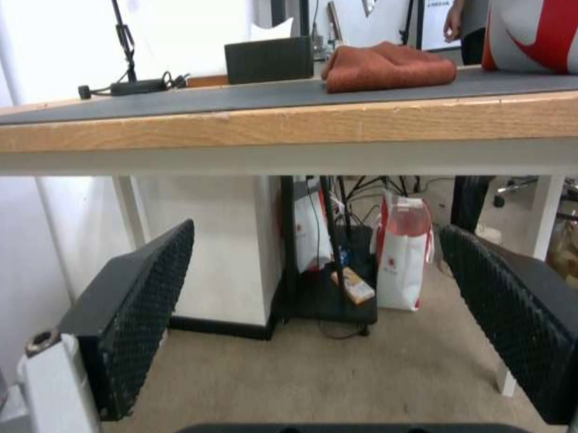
<question>Length of the straight line joining pixel x=305, y=220 and the towel at x=389, y=66?
[A] 89 centimeters
[B] 45 centimeters</question>
<answer>[A] 89 centimeters</answer>
<question>From where this photo was taken, how far away is the towel at x=389, y=66?
[A] 16 centimeters
[B] 8 centimeters
[C] 33 centimeters</question>
<answer>[C] 33 centimeters</answer>
<question>what's the real distance pixel x=19, y=256 to pixel x=407, y=352
[A] 147 centimeters
[B] 78 centimeters</question>
<answer>[A] 147 centimeters</answer>
<question>Give the depth of pixel x=182, y=112 relative to the camera.
[A] 60 centimeters
[B] 29 centimeters
[C] 125 centimeters
[D] 14 centimeters</question>
<answer>[B] 29 centimeters</answer>
<question>In this image, is pixel x=305, y=220 over 200 centimeters away from the camera?
[A] No
[B] Yes</question>
<answer>[A] No</answer>
<question>How far away from the viewer does pixel x=243, y=223 sit?
[A] 107 centimeters
[B] 192 centimeters</question>
<answer>[A] 107 centimeters</answer>
<question>Depth of pixel x=19, y=256 from the viewer?
[A] 53 centimeters
[B] 78 centimeters
[C] 114 centimeters</question>
<answer>[C] 114 centimeters</answer>
